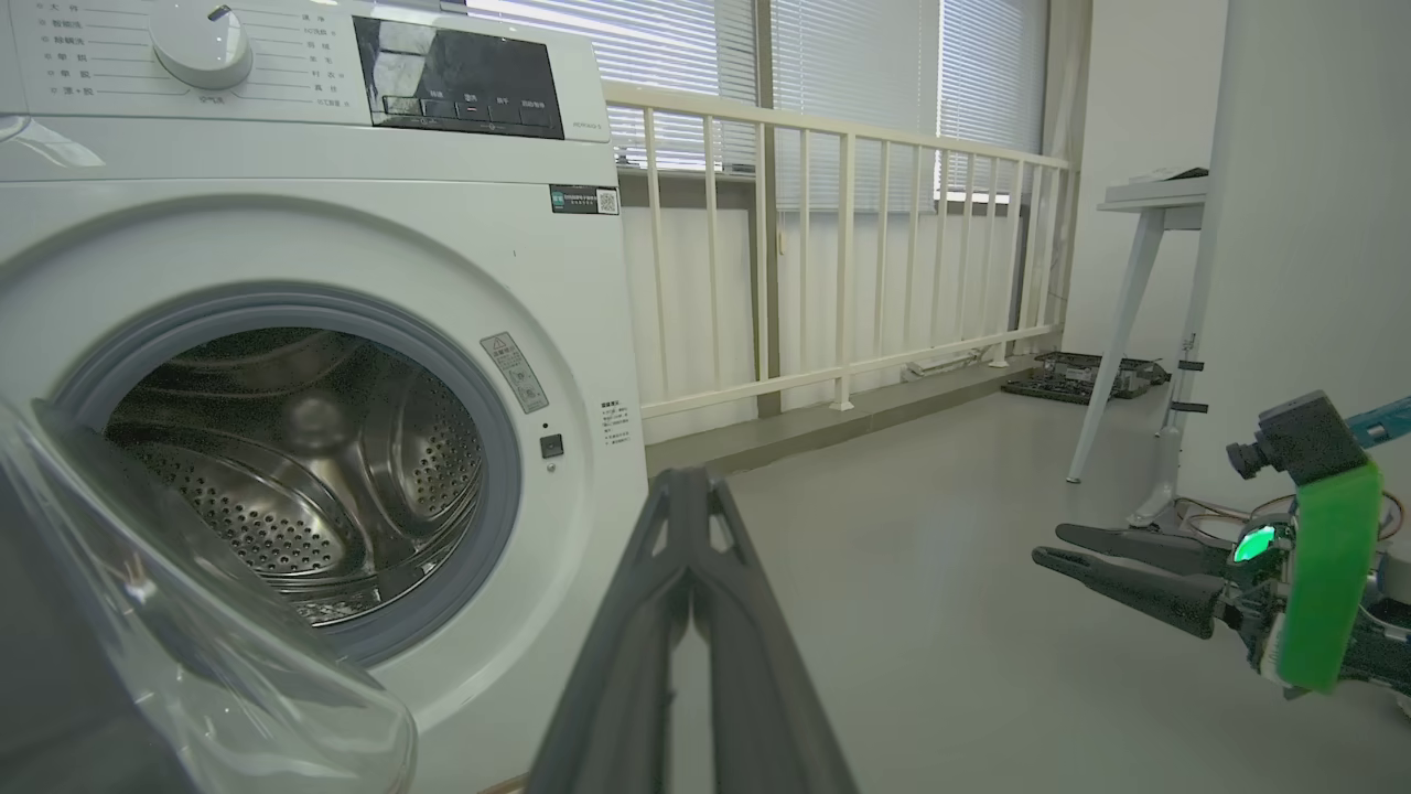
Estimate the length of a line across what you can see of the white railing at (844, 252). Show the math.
Actual size ≈ 88.2 cm
Opposite edges: (839, 120), (851, 393)
Apparent size = √((851 - 839)² + (393 - 120)²) = 273 px
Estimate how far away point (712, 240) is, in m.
1.48
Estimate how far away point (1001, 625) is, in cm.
88.6
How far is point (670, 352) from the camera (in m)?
1.59
